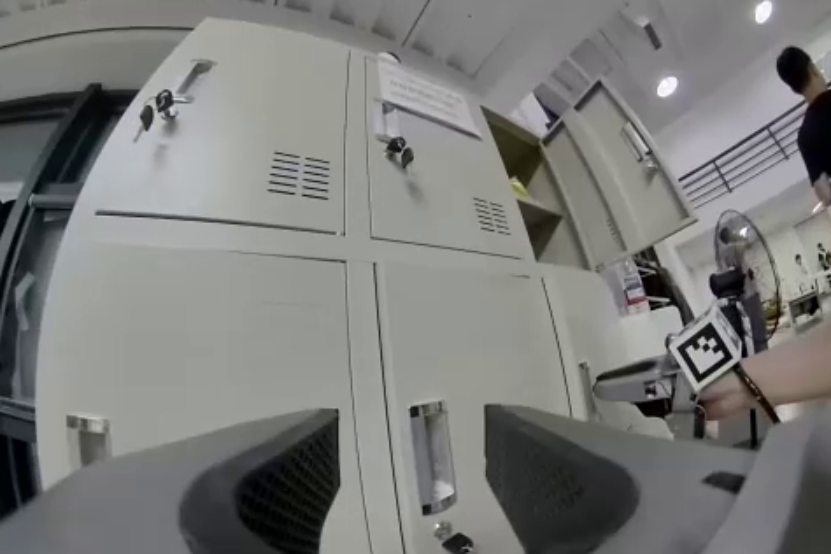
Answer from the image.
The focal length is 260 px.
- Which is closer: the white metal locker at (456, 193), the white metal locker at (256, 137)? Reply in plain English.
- The white metal locker at (256, 137) sits closer.
